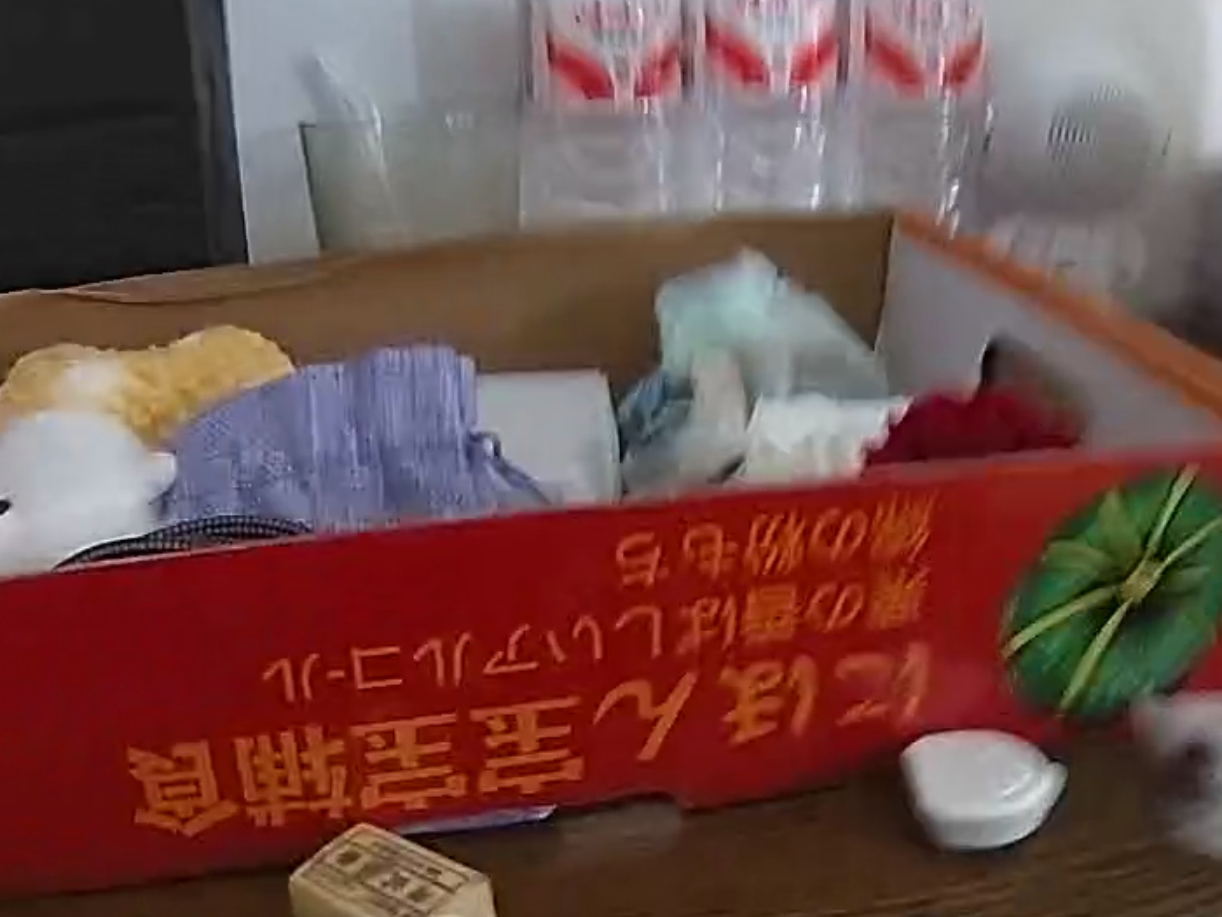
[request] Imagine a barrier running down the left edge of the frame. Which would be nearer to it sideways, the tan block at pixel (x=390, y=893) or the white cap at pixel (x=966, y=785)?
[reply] the tan block
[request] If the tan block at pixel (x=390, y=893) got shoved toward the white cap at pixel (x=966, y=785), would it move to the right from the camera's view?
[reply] yes
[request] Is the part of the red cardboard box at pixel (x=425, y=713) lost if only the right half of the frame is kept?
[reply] yes
